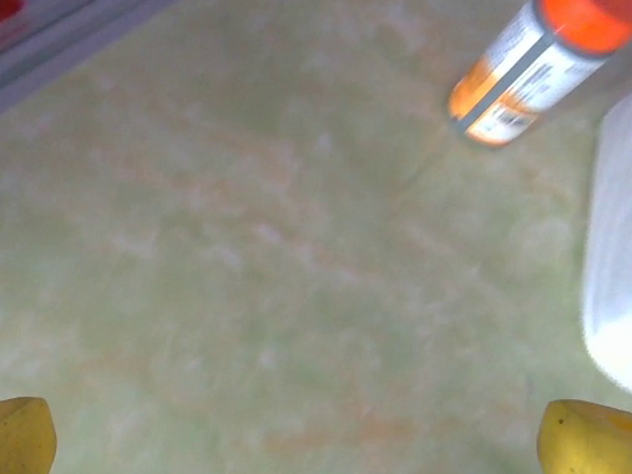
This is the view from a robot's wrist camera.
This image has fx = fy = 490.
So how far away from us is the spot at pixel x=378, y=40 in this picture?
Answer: 34 cm
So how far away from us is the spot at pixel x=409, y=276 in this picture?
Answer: 28 cm
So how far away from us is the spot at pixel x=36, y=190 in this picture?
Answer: 24 cm
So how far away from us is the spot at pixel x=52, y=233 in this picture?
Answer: 23 cm
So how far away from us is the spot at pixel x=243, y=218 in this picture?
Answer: 26 cm
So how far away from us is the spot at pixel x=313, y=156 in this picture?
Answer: 29 cm
